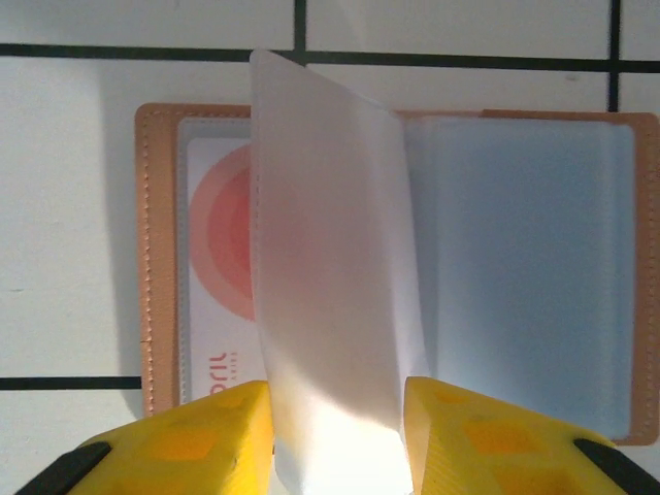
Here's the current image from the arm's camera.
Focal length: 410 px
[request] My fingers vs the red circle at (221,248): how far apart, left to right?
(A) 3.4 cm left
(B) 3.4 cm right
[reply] A
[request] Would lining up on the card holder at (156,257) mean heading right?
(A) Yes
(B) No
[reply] B
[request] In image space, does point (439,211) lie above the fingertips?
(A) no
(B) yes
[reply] B
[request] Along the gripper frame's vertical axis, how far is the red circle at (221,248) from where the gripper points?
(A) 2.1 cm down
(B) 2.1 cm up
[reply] B
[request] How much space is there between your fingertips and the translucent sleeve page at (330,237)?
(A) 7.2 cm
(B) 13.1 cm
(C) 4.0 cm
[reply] C
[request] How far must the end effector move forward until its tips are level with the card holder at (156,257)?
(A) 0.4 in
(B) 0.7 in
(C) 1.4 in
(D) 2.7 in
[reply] C
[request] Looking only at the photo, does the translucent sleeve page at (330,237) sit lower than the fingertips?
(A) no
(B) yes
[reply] A
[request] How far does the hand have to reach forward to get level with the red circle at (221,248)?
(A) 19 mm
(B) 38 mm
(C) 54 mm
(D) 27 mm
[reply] B
